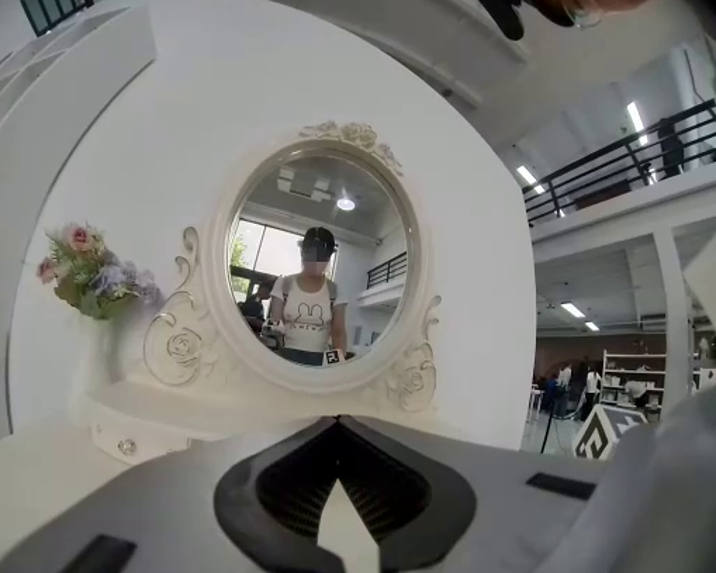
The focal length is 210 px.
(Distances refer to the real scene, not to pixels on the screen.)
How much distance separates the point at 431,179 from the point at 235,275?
0.64 metres

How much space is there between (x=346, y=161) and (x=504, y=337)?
0.80 meters

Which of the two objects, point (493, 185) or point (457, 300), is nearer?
point (457, 300)

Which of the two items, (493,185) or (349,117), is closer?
(349,117)

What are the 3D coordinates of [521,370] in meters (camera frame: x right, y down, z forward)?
(0.687, 0.332, 0.735)

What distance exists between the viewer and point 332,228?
21.44 inches

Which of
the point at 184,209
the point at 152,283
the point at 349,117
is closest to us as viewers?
the point at 152,283

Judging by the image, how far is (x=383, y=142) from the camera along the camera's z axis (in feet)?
1.92

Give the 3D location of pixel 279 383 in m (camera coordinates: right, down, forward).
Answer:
(-0.149, 0.185, 0.361)

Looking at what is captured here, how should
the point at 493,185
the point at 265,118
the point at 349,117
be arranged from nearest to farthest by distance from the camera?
1. the point at 265,118
2. the point at 349,117
3. the point at 493,185

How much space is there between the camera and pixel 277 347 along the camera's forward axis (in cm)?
40.9

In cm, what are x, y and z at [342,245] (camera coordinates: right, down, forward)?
(-3.9, -10.6, 54.6)

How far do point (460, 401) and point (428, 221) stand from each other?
1.752 ft

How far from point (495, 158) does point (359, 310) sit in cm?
121.4

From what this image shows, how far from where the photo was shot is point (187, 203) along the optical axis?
356 mm

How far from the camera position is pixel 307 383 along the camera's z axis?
0.38 metres

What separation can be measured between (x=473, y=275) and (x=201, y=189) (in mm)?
782

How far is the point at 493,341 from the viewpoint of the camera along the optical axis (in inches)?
25.79

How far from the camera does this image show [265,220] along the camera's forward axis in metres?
0.46

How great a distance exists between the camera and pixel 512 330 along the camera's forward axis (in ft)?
2.41

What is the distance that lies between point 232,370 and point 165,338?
145 millimetres

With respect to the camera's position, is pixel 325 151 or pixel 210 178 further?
pixel 325 151

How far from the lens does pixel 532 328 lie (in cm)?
83.2
